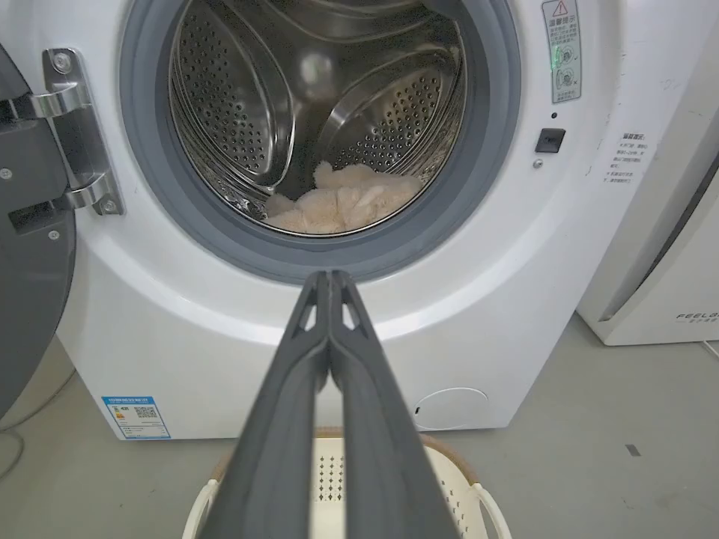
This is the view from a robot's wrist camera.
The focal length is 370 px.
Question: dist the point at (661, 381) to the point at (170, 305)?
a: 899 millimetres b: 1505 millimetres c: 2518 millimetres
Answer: a: 899 millimetres

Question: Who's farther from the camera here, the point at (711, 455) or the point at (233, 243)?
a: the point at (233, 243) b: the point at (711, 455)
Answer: b: the point at (711, 455)

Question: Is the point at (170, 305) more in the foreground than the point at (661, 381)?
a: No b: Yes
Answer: b: Yes

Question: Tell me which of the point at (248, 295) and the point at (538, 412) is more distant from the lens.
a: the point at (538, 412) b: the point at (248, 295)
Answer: a: the point at (538, 412)

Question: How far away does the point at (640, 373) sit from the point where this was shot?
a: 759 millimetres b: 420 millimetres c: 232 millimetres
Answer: a: 759 millimetres

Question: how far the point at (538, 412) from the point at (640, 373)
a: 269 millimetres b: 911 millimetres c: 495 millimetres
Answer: a: 269 millimetres

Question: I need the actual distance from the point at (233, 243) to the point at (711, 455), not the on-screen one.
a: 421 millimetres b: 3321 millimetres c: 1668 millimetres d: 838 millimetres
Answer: d: 838 millimetres

